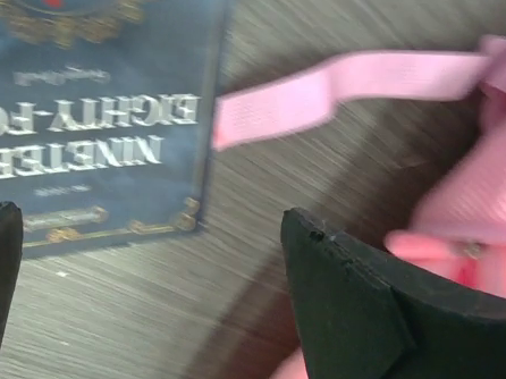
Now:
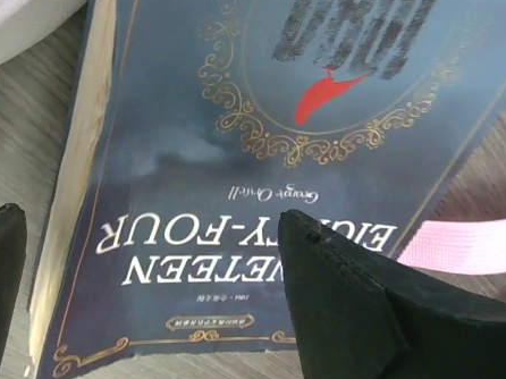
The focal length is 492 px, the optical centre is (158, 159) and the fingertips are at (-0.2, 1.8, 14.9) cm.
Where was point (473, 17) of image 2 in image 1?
out of view
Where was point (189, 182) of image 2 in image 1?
out of view
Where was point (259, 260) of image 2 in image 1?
[80, 146]
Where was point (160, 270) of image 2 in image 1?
out of view
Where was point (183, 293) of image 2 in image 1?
[20, 189]
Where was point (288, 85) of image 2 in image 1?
out of view
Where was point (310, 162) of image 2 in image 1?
[84, 42]
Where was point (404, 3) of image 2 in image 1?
out of view
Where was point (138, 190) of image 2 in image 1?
out of view
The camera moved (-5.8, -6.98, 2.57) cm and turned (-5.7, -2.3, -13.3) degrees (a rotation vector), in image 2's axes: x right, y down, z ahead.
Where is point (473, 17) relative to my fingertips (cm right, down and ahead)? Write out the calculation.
Match in image 1: out of view, so can't triangulate
Depth by eye ≈ 14.2 cm
Right of the camera = (x − centre x) × depth / focal length = (473 − 158) × 14.2 / 492 = 9.1 cm
Down from the camera = (y − centre y) × depth / focal length = (17 − 159) × 14.2 / 492 = -4.1 cm
Offset = (right, down, depth) − fingertips = (9.1, -4.1, 14.2) − (-0.2, 1.8, 14.9) = (9.3, -5.9, -0.7) cm
Is that point where the fingertips would close? no
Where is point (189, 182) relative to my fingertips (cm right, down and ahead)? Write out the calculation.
Match in image 1: out of view, so can't triangulate
Depth by eye ≈ 15.2 cm
Right of the camera = (x − centre x) × depth / focal length = (189 − 158) × 15.2 / 492 = 1.0 cm
Down from the camera = (y − centre y) × depth / focal length = (182 − 159) × 15.2 / 492 = 0.7 cm
Offset = (right, down, depth) − fingertips = (1.0, 0.7, 15.2) − (-0.2, 1.8, 14.9) = (1.2, -1.1, 0.3) cm
Is that point where the fingertips would close? maybe
